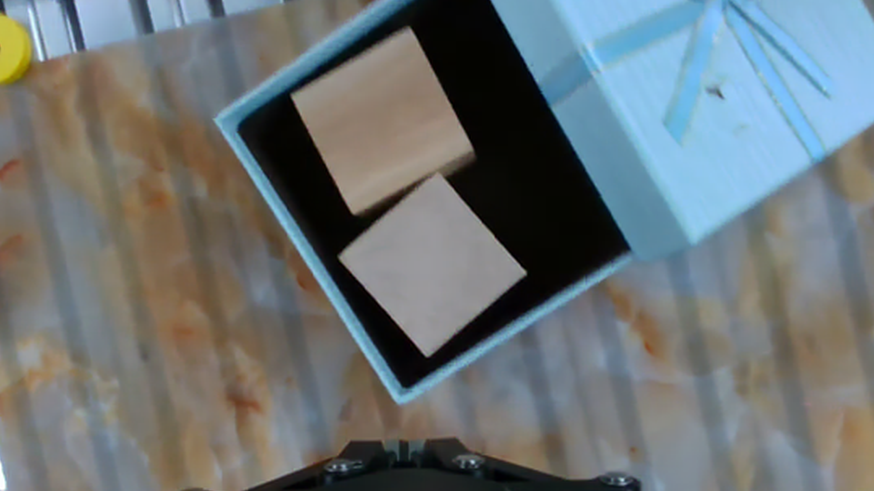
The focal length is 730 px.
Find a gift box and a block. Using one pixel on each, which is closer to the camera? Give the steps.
Gift box: pixel (657, 85), depth ≈ 27.5 cm
Block: pixel (430, 263), depth ≈ 31.4 cm
Depths: 27.5 < 31.4
Answer: gift box
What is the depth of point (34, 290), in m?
0.400
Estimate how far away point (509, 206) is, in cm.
31.8
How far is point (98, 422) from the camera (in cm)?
40.0
